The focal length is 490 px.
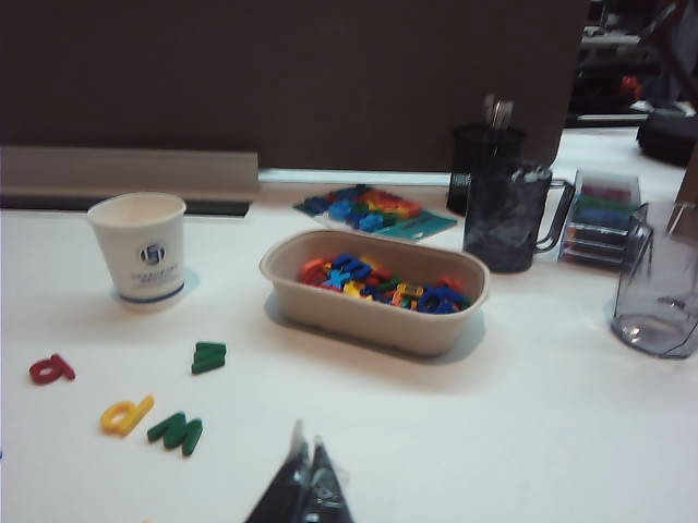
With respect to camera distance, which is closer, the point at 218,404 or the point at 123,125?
the point at 218,404

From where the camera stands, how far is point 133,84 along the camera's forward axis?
2.197ft

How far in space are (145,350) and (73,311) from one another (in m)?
0.10

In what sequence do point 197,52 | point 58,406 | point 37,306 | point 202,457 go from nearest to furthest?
point 202,457 → point 58,406 → point 37,306 → point 197,52

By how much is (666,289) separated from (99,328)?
441 mm

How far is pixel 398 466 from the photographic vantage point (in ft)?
0.96

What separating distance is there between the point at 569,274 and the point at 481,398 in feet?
0.72

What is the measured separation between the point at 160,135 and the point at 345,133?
26.0 cm

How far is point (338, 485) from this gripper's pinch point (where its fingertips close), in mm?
202

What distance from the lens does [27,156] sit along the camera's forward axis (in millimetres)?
686

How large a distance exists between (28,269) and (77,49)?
1.070 feet

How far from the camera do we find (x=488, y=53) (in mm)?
637

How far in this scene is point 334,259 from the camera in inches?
18.71

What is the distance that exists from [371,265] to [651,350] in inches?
9.30

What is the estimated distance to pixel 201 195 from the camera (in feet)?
2.24

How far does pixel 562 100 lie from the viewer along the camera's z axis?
0.66 m

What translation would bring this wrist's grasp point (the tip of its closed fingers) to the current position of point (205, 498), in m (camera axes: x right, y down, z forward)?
(-0.073, 0.094, 0.178)

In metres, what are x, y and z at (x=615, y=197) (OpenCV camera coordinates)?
(0.299, -0.072, 0.573)

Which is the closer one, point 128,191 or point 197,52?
point 197,52

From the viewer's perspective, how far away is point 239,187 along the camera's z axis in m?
0.69

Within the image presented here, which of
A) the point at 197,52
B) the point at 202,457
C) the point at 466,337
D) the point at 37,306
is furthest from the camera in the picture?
the point at 197,52

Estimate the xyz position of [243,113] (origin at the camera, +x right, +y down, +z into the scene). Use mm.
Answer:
(-154, -201, 685)

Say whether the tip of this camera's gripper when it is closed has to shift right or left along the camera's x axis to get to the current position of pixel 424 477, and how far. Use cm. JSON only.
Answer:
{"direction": "right", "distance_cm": 4.9}

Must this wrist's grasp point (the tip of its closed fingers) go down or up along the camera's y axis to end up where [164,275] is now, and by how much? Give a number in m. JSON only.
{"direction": "up", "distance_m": 0.024}

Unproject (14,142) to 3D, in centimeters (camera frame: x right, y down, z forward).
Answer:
(-48.9, -16.9, 71.4)

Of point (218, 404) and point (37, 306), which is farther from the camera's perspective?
point (37, 306)

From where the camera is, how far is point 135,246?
0.39 m
